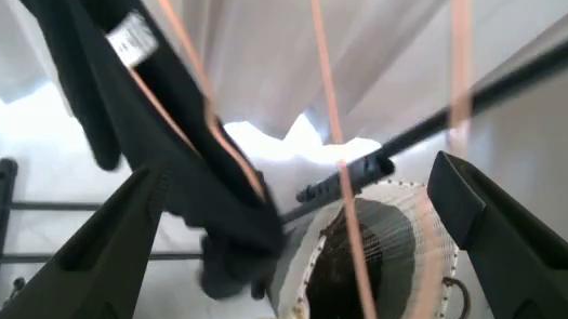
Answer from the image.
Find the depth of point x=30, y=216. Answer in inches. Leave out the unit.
37.0
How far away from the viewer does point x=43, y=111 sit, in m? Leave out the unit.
1.002
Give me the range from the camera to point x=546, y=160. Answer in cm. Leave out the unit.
122.5
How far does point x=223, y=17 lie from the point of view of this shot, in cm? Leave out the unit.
76.6
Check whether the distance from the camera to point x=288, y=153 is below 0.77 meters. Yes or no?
no
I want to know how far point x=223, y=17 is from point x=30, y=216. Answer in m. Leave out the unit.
0.758
